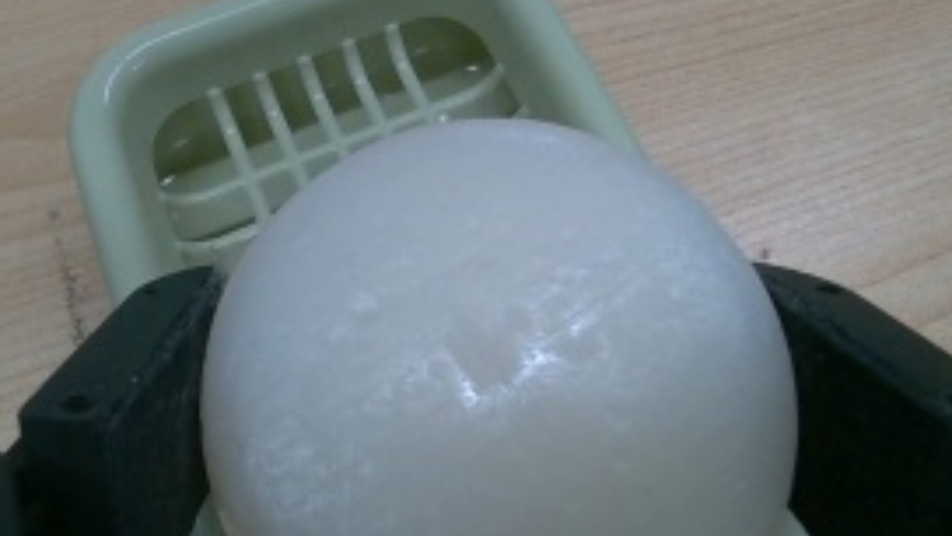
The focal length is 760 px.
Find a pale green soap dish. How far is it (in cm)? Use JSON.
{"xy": [411, 33], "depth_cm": 14.0}
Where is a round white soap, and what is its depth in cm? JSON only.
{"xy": [498, 390], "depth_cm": 6.8}
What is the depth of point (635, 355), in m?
0.071
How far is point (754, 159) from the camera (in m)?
0.154
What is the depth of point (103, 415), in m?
0.065
